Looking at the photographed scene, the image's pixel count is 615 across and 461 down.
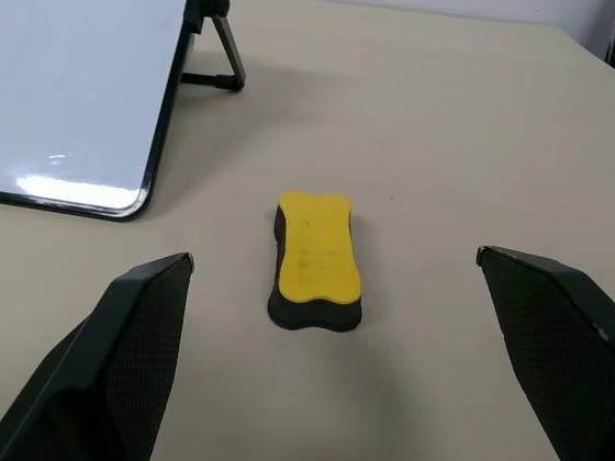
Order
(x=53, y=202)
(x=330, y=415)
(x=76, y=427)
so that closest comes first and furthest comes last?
(x=76, y=427) < (x=330, y=415) < (x=53, y=202)

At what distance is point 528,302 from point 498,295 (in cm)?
1.3

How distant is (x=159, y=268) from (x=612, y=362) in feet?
0.25

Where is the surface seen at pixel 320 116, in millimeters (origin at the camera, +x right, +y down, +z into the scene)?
(9, -81, 310)

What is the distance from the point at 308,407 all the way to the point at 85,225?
5.51 inches

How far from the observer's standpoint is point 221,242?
21.1 cm

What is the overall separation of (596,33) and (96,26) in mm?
649

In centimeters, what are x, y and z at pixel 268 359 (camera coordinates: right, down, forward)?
(-1.5, 5.0, 16.7)

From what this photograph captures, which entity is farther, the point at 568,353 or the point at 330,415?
the point at 330,415

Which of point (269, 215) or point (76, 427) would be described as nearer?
point (76, 427)

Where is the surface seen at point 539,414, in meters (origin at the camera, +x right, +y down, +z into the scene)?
(0.043, 0.034, 0.080)

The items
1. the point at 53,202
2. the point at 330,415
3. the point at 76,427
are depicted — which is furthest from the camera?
the point at 53,202

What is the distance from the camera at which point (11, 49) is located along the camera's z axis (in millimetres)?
224

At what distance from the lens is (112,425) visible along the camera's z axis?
0.06 m

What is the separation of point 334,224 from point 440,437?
0.315 feet

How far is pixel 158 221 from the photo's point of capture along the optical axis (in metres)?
0.22

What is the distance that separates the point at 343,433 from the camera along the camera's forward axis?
146 millimetres

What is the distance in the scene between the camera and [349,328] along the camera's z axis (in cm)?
17.8

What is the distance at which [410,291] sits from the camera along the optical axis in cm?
19.8

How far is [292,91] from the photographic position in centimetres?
33.5

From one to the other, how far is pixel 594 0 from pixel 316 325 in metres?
0.64

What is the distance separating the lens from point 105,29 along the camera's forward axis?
9.10 inches

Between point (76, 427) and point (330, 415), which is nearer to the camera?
point (76, 427)
